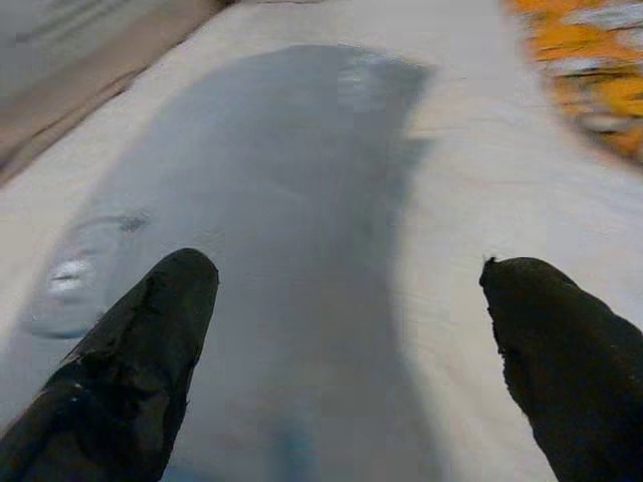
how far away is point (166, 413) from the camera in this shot about 68 mm
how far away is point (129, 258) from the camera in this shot about 213 mm
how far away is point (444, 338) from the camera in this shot about 299 mm
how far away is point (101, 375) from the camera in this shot about 60 mm
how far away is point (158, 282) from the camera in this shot about 81 mm
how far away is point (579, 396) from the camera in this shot about 68 mm
